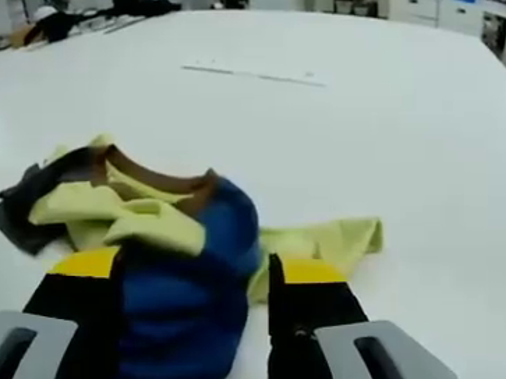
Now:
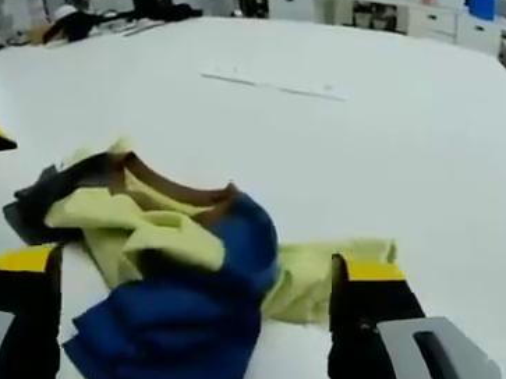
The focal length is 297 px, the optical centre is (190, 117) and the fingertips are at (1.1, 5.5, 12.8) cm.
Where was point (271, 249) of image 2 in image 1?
[252, 231]
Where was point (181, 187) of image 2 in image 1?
[161, 175]
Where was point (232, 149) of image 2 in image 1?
[213, 137]
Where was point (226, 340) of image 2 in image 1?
[213, 327]
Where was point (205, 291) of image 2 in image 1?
[188, 277]
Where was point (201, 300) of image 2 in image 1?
[185, 286]
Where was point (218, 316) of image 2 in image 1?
[202, 302]
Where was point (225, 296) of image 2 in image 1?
[208, 281]
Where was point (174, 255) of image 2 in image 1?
[155, 242]
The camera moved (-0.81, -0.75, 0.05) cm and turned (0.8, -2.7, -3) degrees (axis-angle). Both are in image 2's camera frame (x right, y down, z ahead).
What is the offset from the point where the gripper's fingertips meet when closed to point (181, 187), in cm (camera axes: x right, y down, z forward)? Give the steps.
Same point in image 1: (161, 175)
Lens distortion: small
With the camera's turn undone = (161, 175) rotated by (-0.8, 2.7, 3) degrees = (172, 178)
Shift in x = 172 - 181 = -9 px, too small to triangulate
Estimated depth ≈ 28.6 cm
Right of the camera ≈ -0.9 cm
Down from the camera ≈ 6.9 cm
Offset = (right, down, depth) - fingertips = (-0.9, 6.9, 28.6) - (1.1, 5.5, 12.8) = (-2.0, 1.4, 15.8) cm
Between the fingers? no
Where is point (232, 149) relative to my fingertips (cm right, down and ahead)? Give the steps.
Same point in image 1: (213, 137)
Lens distortion: small
With the camera's turn undone = (213, 137) rotated by (-0.8, 2.7, 3) degrees = (226, 143)
Shift in x = 226 - 232 = -6 px, too small to triangulate
Estimated depth ≈ 36.3 cm
Right of the camera = (x - centre x) * depth / focal length = (232 - 190) * 36.3 / 297 = 5.1 cm
Down from the camera = (y - centre y) * depth / focal length = (149 - 117) * 36.3 / 297 = 3.9 cm
Offset = (right, down, depth) - fingertips = (5.1, 3.9, 36.3) - (1.1, 5.5, 12.8) = (4.0, -1.6, 23.5) cm
Between the fingers? no
